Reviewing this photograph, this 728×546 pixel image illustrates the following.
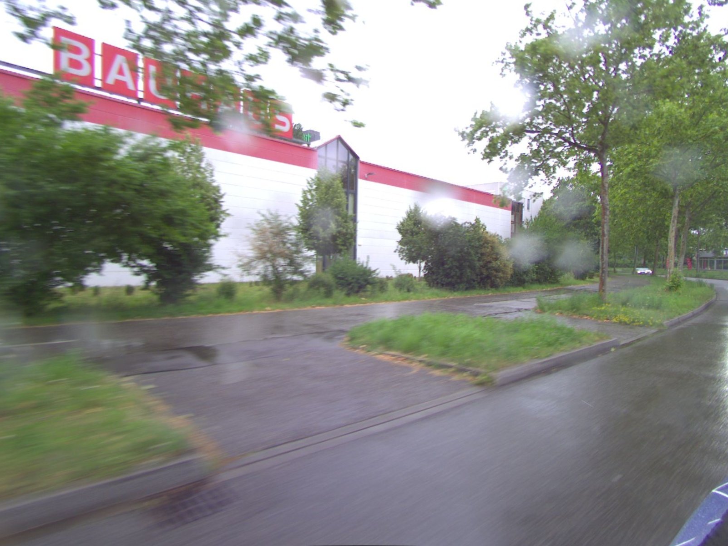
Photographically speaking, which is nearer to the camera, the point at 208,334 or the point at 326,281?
the point at 208,334

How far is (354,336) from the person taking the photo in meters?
8.66

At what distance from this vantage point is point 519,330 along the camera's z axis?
9.21m

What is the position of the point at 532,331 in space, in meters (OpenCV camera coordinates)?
(3.23, 1.06, 8.63)

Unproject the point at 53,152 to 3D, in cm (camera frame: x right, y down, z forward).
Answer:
(-598, -224, 867)

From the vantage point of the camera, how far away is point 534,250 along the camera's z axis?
27964 millimetres

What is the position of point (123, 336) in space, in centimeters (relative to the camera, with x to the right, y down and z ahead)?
(-447, 114, 841)

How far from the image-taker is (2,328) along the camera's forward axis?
881cm

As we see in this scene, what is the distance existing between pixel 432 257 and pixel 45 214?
16.4m

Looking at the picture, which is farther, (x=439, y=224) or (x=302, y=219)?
(x=302, y=219)

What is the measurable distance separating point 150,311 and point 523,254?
68.1 feet

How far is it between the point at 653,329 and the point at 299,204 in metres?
23.2

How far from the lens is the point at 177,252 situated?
11.7 m

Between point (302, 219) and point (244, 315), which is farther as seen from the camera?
point (302, 219)

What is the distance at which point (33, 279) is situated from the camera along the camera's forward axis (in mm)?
9779

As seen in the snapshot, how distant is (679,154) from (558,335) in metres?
20.6

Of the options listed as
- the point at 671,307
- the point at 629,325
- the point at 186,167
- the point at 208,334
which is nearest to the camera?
the point at 208,334

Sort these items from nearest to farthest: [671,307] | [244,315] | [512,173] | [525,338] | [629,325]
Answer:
1. [525,338]
2. [244,315]
3. [629,325]
4. [671,307]
5. [512,173]

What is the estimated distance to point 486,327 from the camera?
9376 millimetres

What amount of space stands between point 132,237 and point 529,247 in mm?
21072

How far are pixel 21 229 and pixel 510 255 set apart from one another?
1921cm

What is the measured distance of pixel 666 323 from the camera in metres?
12.4

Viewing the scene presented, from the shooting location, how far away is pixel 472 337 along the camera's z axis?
293 inches
